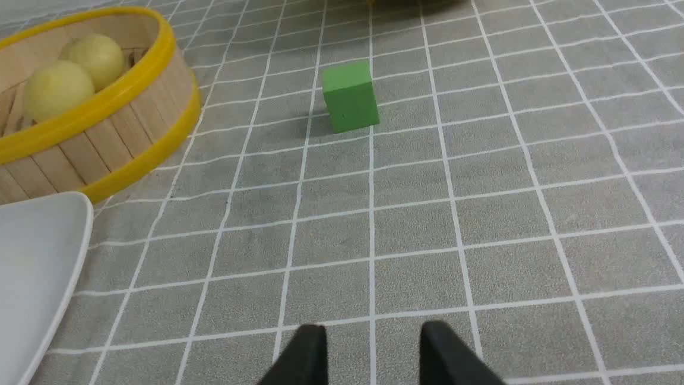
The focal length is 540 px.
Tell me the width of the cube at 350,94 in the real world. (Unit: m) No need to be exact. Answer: 0.04 m
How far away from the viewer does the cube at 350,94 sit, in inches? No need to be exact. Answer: 15 in
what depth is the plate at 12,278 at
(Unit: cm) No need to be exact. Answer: 34 cm
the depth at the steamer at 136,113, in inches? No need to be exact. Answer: 15 in
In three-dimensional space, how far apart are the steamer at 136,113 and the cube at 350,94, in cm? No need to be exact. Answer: 15 cm
